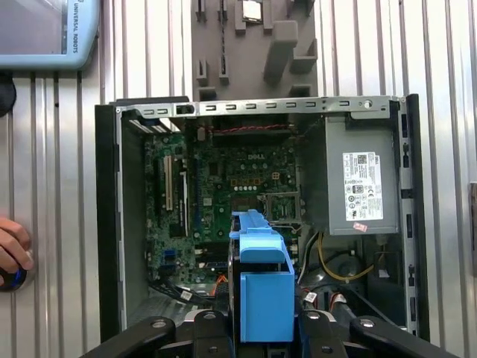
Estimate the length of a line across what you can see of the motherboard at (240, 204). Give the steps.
Actual span ≈ 24.7 cm
Edges: (147, 206), (302, 204)
Span in the image = √((302 − 147)² + (206 − 204)²) = 155 px
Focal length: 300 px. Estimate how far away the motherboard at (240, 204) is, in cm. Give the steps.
Distance from the camera = focal length × actual span / span in the image = 300 × 24.7 / 155 = 47.8 cm
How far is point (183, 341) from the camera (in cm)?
10.5
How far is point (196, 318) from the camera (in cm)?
11.4
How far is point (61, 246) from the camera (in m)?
0.495
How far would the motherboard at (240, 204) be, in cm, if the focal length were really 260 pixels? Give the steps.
Distance from the camera = focal length × actual span / span in the image = 260 × 24.7 / 155 = 41.4 cm
